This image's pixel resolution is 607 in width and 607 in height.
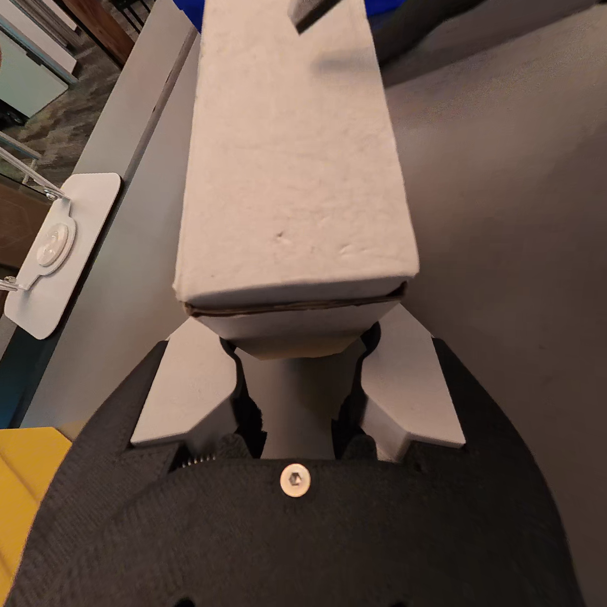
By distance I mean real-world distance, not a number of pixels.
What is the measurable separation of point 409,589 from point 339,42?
0.395ft

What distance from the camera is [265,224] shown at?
0.183 feet

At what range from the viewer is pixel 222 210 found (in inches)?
2.26

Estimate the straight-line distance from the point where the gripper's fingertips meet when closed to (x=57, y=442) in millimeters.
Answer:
265

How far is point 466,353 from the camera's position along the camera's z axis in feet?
0.429

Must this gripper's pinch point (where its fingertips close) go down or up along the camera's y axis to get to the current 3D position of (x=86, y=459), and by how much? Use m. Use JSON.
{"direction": "down", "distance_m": 0.050}

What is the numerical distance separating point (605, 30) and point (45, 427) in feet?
1.662

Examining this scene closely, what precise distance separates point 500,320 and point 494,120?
12.4 cm

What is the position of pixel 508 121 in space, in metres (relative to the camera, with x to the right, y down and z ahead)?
(0.122, -0.108, 0.152)

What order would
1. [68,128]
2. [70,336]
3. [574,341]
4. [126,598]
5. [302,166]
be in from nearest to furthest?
[126,598] → [302,166] → [574,341] → [70,336] → [68,128]

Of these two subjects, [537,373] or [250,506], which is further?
[537,373]

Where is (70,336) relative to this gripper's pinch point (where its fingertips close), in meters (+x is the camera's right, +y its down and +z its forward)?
(-0.258, 0.051, 0.130)

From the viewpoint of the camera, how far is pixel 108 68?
2.531 metres

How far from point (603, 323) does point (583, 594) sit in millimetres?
105

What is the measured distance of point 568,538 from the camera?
10.1 centimetres

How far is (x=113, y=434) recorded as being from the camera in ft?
0.204

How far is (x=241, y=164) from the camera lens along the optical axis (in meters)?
0.061

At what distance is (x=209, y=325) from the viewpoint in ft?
0.220

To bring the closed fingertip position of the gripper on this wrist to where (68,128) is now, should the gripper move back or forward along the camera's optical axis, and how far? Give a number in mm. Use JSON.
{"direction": "forward", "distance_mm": 2431}

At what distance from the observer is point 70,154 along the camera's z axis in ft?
7.778

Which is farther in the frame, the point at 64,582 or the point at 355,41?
the point at 355,41

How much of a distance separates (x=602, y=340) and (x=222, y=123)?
170 mm

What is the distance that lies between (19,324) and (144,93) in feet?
1.185

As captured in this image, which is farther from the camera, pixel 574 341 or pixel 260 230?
pixel 574 341

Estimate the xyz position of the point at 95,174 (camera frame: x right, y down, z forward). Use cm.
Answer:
(-29.0, -18.1, 35.6)

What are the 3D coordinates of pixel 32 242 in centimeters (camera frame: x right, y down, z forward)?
(-206.7, -46.8, 193.9)

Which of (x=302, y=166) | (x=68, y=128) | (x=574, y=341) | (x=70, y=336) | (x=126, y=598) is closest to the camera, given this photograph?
(x=126, y=598)
